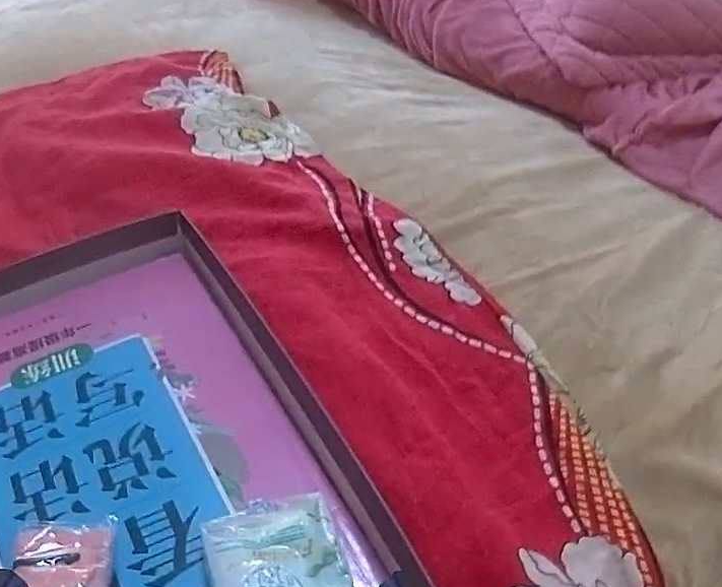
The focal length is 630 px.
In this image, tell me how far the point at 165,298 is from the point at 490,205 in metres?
0.254

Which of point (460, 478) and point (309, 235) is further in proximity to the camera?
point (309, 235)

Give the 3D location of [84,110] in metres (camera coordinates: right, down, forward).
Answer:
(-0.262, -0.194, 0.569)

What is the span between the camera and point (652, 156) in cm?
55.8

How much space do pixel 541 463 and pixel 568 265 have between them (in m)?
0.173

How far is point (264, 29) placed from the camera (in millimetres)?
786

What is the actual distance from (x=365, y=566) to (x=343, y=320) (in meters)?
0.151

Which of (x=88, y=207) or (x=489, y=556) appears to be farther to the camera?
(x=88, y=207)

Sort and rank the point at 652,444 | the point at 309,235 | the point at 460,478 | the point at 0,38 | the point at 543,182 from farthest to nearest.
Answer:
the point at 0,38 → the point at 543,182 → the point at 309,235 → the point at 652,444 → the point at 460,478

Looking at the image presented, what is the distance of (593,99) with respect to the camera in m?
0.592

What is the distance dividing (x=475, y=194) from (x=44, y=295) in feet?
1.068

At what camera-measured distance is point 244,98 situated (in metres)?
0.580

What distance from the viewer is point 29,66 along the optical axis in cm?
71.1

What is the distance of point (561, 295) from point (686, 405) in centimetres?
11.0

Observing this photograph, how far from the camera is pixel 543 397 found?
0.332 meters

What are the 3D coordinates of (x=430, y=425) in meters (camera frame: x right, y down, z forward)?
(0.036, 0.065, 0.312)

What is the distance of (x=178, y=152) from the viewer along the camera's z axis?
19.14 inches

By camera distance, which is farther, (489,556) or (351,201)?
(351,201)

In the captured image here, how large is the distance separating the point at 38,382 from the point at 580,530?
30.2 cm

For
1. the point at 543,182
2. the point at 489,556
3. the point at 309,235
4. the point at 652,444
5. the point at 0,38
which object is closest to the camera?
the point at 489,556

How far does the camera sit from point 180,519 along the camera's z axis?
0.264 metres

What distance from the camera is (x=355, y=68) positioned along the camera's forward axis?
0.696 meters

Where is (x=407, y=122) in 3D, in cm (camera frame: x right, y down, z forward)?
(4.9, -16.3, 58.7)
